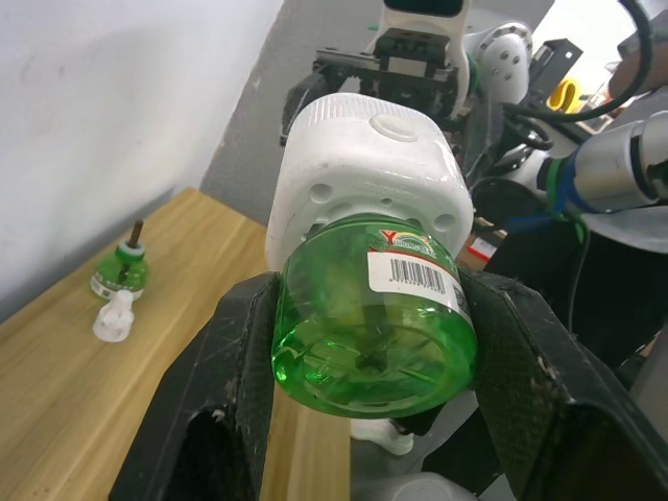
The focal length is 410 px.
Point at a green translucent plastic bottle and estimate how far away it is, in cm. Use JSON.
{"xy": [374, 336], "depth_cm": 7.5}
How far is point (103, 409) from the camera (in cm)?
27.7
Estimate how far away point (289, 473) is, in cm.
31.3
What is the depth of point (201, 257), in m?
0.465
